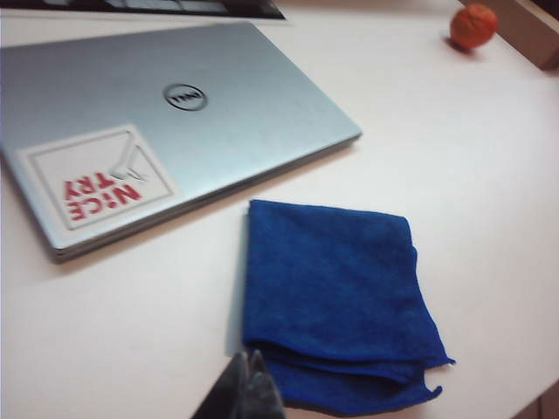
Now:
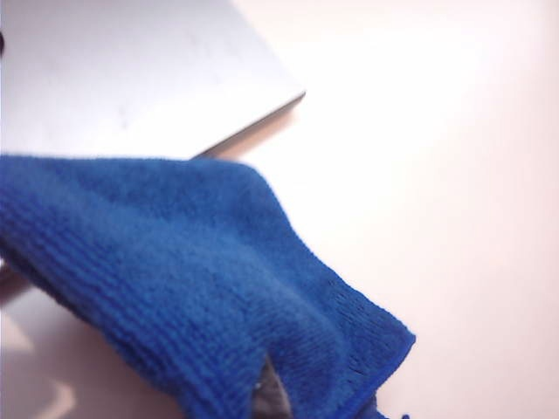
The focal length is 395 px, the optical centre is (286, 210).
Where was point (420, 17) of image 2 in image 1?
[437, 100]
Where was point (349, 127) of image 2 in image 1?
[390, 159]
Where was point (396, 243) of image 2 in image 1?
[424, 226]
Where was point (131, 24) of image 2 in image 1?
[264, 94]
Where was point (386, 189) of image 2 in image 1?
[416, 195]
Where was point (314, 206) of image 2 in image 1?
[368, 198]
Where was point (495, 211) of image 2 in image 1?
[498, 218]
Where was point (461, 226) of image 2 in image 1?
[471, 223]
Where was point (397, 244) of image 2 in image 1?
[425, 226]
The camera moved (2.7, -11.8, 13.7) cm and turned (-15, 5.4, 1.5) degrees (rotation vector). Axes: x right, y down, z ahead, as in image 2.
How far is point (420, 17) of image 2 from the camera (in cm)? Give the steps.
Match in image 1: (437, 100)
Lens distortion: small
With the camera's turn undone = (437, 100) rotated by (15, -5.4, -1.5) degrees = (406, -21)
Disparity in y = -21 - 17 = -38 px
Pixels from centre = -21 - 210 = -231 px
Depth = (focal length * move down - pixels from centre * move ahead) / disparity = (395 * (-11.8) - (-231) * 13.7) / (-38) = (-4661 - (-3164.7)) / (-38) = -1496.3 / (-38) = 39.4 cm
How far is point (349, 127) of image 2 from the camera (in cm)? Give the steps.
Match in image 1: (390, 159)
Lens distortion: small
With the camera's turn undone = (390, 159) rotated by (15, -5.4, -1.5) degrees = (354, 47)
Disparity in y = 47 - 127 = -80 px
Pixels from centre = 47 - 210 = -163 px
Depth = (focal length * move down - pixels from centre * move ahead) / disparity = (395 * (-11.8) - (-163) * 13.7) / (-80) = (-4661 - (-2233.1)) / (-80) = -2427.9 / (-80) = 30.3 cm
